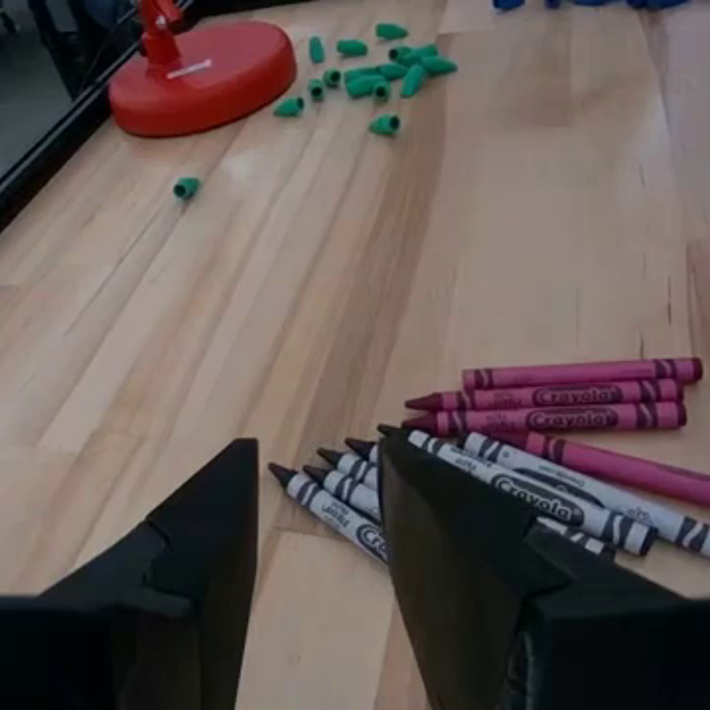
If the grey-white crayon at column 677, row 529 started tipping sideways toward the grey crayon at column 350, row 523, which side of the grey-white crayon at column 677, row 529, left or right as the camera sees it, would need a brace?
left
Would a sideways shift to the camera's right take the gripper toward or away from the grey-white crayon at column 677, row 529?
toward
